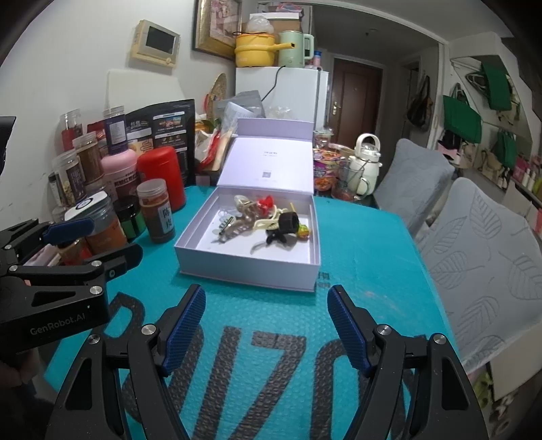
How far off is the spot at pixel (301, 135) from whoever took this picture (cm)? Depth: 56.3 cm.
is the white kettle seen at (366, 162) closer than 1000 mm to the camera Yes.
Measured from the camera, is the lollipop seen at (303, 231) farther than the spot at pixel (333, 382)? Yes.
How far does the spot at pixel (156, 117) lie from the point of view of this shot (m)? It's 0.434 m away.
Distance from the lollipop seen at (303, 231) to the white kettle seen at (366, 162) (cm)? Around 31.2 cm, point to point.
